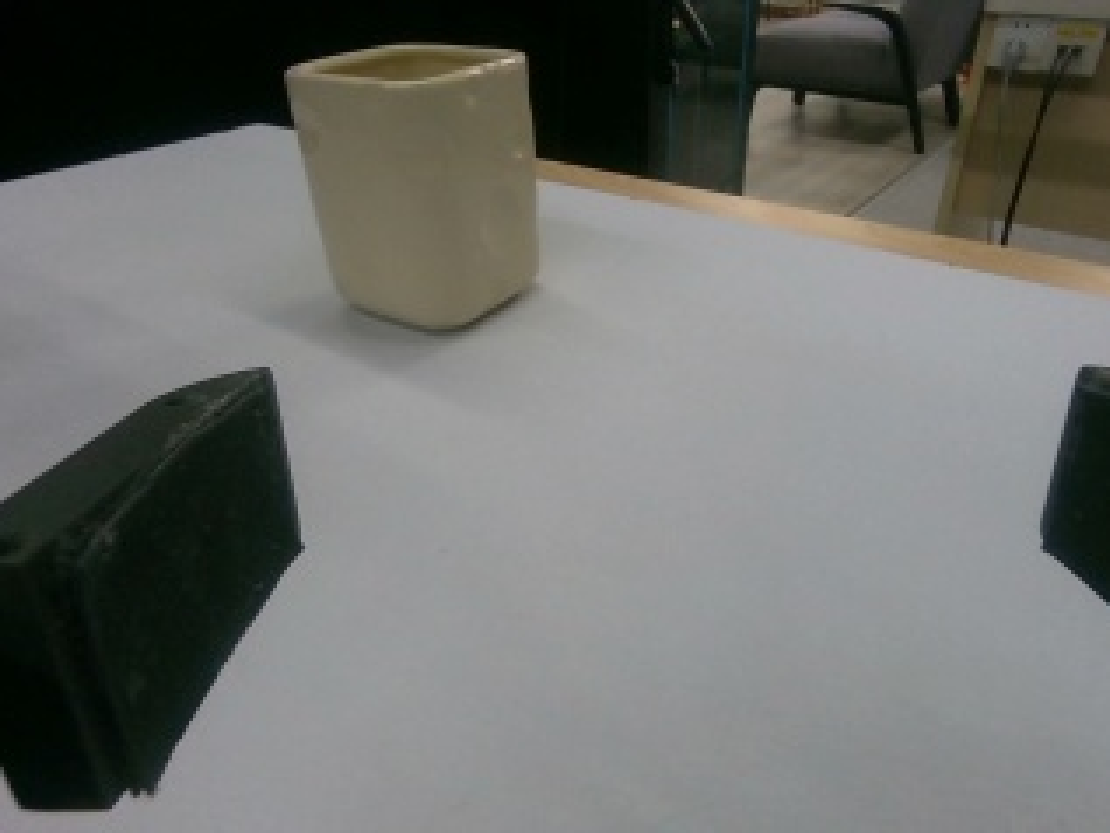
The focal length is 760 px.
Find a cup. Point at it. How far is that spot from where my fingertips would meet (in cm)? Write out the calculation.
Where the fingertips would meet: pixel (675, 457), depth ≈ 11.2 cm
Cup: pixel (411, 117), depth ≈ 28.9 cm
Ahead = object depth − fingertip depth = 28.9 − 11.2 = 17.7 cm
Right of the fingertips ≈ -8.6 cm
Down from the fingertips ≈ -11.9 cm
Distance = √(ahead² + right² + down²) = √(17.7² + (-8.6)² + (-11.9)²) = 23.0 cm
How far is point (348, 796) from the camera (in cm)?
16.7
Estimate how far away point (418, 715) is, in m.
0.18
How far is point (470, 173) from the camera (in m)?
0.31
